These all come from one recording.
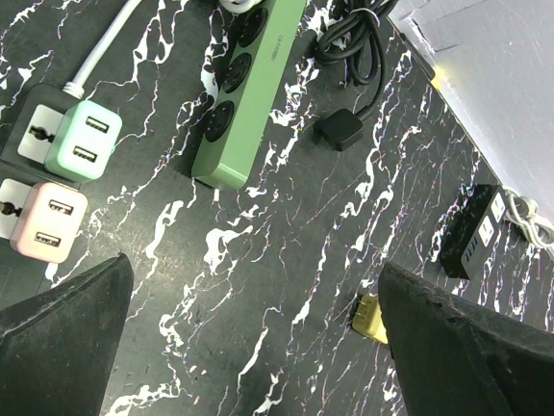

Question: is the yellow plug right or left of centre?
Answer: right

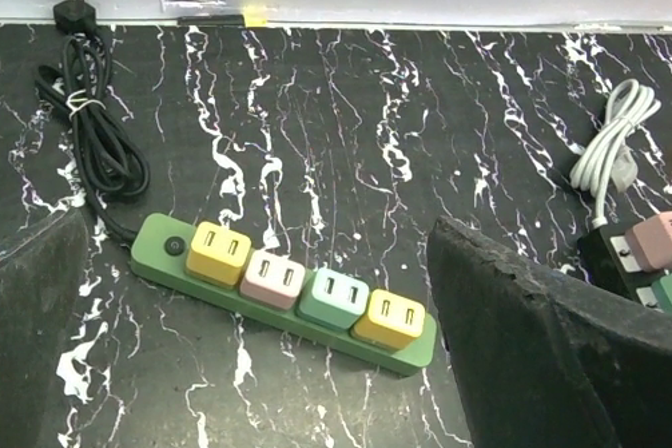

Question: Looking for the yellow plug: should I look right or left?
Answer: left

